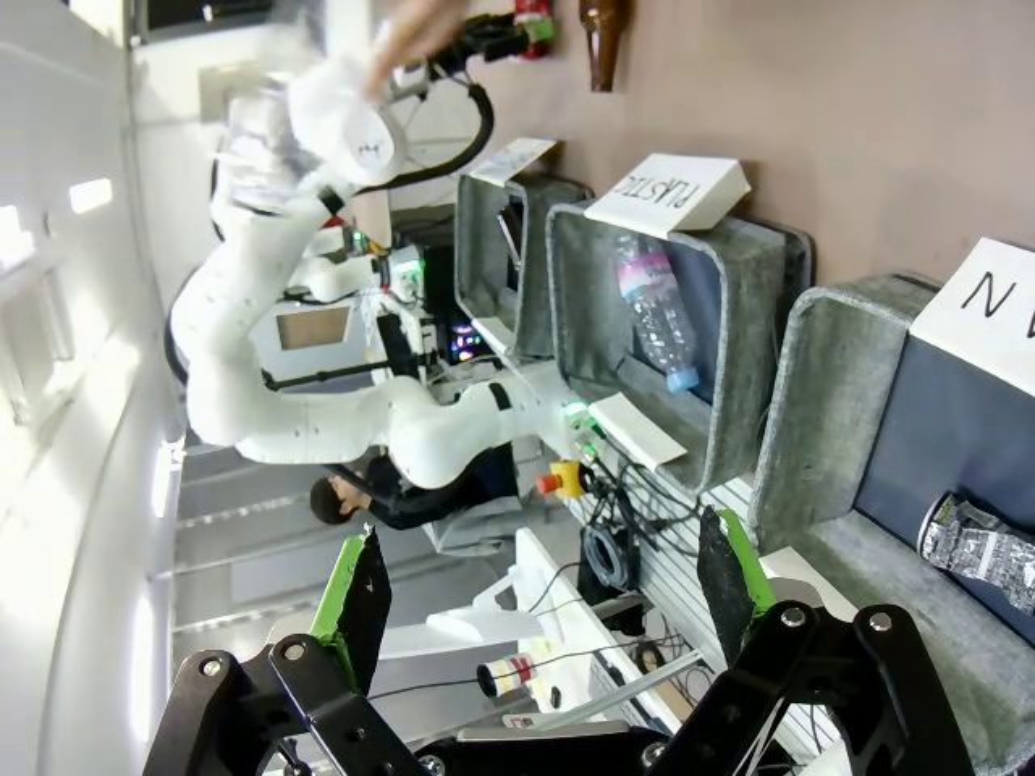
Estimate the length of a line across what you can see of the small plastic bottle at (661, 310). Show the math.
Physical span ≈ 5.3 cm
Opposite edges: (634, 320), (681, 303)
Apparent span = √((681 − 634)² + (320 − 303)²) = 50 px
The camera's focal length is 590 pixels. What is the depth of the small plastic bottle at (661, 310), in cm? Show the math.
Depth = focal length × physical span / apparent span = 590 × 5.3 / 50 = 62.5 cm
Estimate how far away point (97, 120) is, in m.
3.59
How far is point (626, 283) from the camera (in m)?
0.59
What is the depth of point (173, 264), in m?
4.95
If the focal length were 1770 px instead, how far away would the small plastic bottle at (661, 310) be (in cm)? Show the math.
Depth = focal length × physical span / apparent span = 1770 × 5.3 / 50 = 187.6 cm
